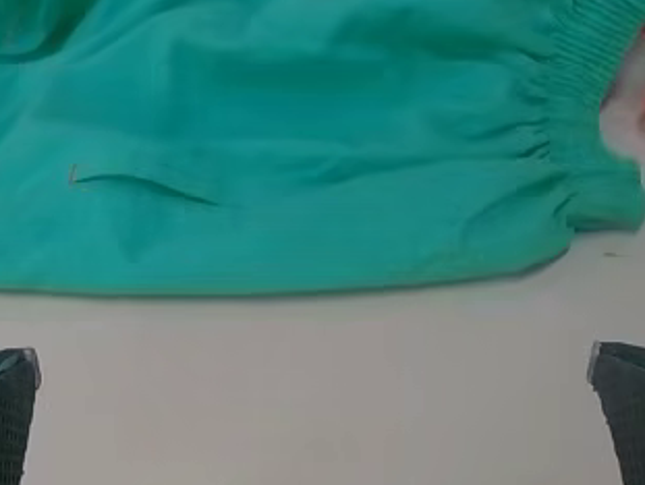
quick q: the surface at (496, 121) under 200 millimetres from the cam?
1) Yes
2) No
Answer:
2
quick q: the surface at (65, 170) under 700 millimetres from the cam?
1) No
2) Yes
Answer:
2
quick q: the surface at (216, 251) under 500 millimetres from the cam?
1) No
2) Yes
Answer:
2
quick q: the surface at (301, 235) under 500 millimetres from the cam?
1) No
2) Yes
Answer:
2
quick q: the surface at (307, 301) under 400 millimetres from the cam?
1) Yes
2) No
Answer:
1
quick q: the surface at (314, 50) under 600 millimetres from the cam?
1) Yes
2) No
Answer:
1
